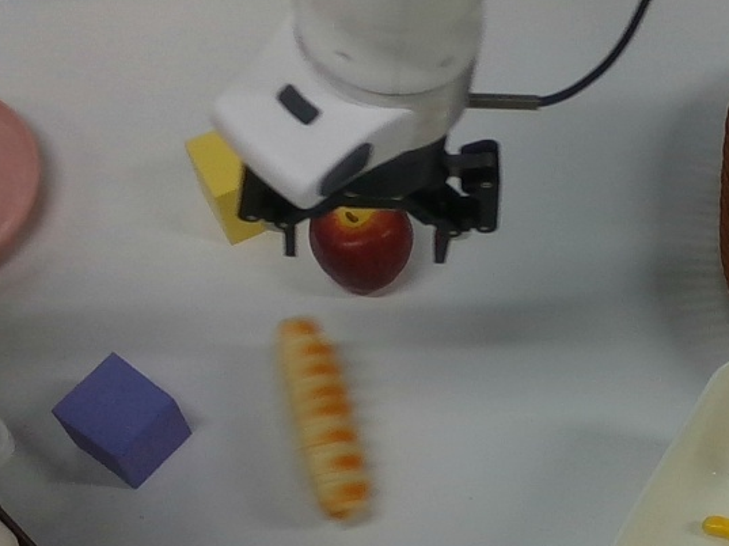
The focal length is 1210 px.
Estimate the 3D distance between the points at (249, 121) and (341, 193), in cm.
11.9
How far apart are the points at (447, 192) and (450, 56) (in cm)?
18.3
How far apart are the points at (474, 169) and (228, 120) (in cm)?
16.4
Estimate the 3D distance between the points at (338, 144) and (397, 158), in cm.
6.0
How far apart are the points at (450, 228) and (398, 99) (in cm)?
17.5
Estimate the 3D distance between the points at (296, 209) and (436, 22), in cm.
21.1
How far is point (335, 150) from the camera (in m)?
0.551
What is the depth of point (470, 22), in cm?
53.7
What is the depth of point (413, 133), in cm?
57.6
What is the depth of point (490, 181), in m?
0.677
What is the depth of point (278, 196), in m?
0.705
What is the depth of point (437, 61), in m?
0.538
